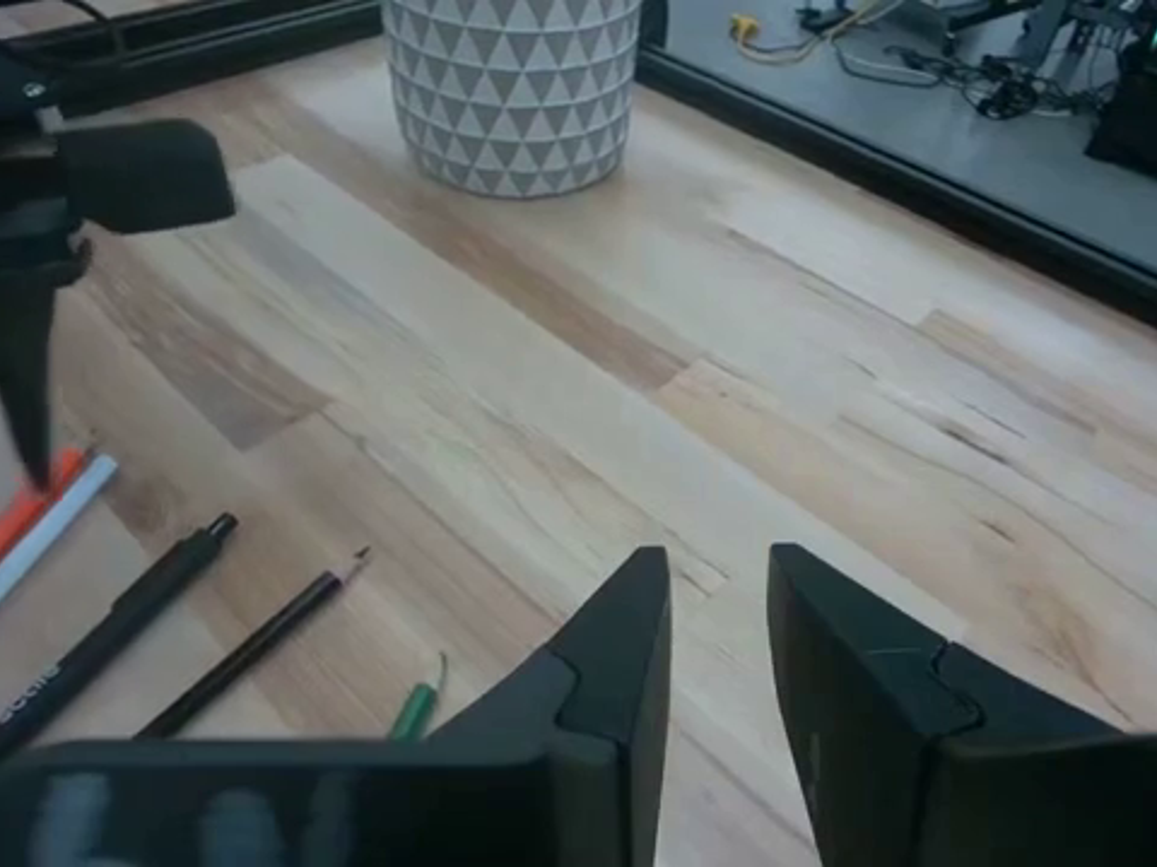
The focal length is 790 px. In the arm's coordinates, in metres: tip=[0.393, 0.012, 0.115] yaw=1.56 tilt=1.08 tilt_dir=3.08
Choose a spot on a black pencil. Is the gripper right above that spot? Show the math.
Black pencil: at (280, 627)
Going straight down, the gripper lands at: (629, 838)
Gap right in the picture ≈ -0.110 m
Gap up in the picture ≈ 0.057 m
Picture right, in the arm's axes = (cos(yaw), sin(yaw)) = (cos(1.56), sin(1.56)) = (0.011, 1.000)
Picture up, in the arm's axes = (-sin(yaw), cos(yaw)) = (-1.000, 0.011)
Move = gap right * picture right + gap up * picture up = -0.110 * (0.011, 1.000) + 0.057 * (-1.000, 0.011) = (-0.058, -0.109) m
Target = tip + move = (0.393, 0.012) + (-0.058, -0.109) = (0.335, -0.097) m
Distance to move = sqrt((-0.058)^2 + (-0.109)^2) = 0.123 m
Lined up (within 0.02 m)? 0.123 >= 0.02, so no
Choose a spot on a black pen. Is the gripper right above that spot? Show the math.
Black pen: at (189, 557)
Going straight down, the gripper lands at: (629, 838)
Gap right in the picture ≈ -0.145 m
Gap up in the picture ≈ 0.078 m
Picture right, in the arm's axes = (cos(yaw), sin(yaw)) = (cos(1.56), sin(1.56)) = (0.011, 1.000)
Picture up, in the arm's axes = (-sin(yaw), cos(yaw)) = (-1.000, 0.011)
Move = gap right * picture right + gap up * picture up = -0.145 * (0.011, 1.000) + 0.078 * (-1.000, 0.011) = (-0.080, -0.144) m
Target = tip + move = (0.393, 0.012) + (-0.080, -0.144) = (0.313, -0.132) m
Distance to move = sqrt((-0.080)^2 + (-0.144)^2) = 0.165 m
Lined up (within 0.02 m)? 0.165 >= 0.02, so no
